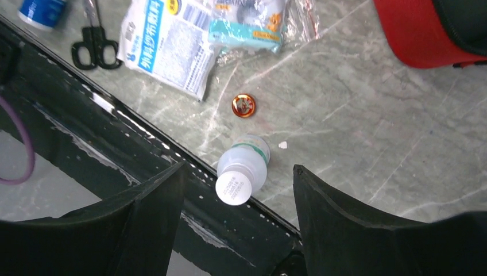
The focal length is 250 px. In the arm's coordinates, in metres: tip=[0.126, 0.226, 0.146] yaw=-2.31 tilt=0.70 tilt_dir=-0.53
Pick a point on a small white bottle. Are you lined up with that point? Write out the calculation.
Small white bottle: at (241, 169)
Going straight down, the gripper lands at: (264, 131)
Offset right in the picture ≈ -0.009 m
Offset up in the picture ≈ -0.016 m
Picture right, in the arm's axes = (cos(yaw), sin(yaw)) = (cos(-2.31), sin(-2.31)) = (-0.674, -0.739)
Picture up, in the arm's axes = (-sin(yaw), cos(yaw)) = (0.739, -0.674)
Move = offset right · picture right + offset up · picture up = -0.009 · (-0.674, -0.739) + (-0.016) · (0.739, -0.674) = (-0.006, 0.017) m
New position = tip + move = (0.126, 0.226) + (-0.006, 0.017) = (0.120, 0.243) m
Length of the move = √((-0.006)² + 0.017²) = 0.018 m
Lined up (within 0.02 m)? 0.018 < 0.02, so yes
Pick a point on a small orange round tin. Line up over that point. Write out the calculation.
Small orange round tin: at (243, 105)
Going straight down, the gripper lands at: (264, 131)
Offset right in the picture ≈ -0.022 m
Offset up in the picture ≈ 0.030 m
Picture right, in the arm's axes = (cos(yaw), sin(yaw)) = (cos(-2.31), sin(-2.31)) = (-0.674, -0.739)
Picture up, in the arm's axes = (-sin(yaw), cos(yaw)) = (0.739, -0.674)
Move = offset right · picture right + offset up · picture up = -0.022 · (-0.674, -0.739) + 0.030 · (0.739, -0.674) = (0.037, -0.004) m
New position = tip + move = (0.126, 0.226) + (0.037, -0.004) = (0.163, 0.222) m
Length of the move = √(0.037² + (-0.004)²) = 0.037 m
Lined up before moving (within 0.02 m)? 0.037 ≥ 0.02, so no
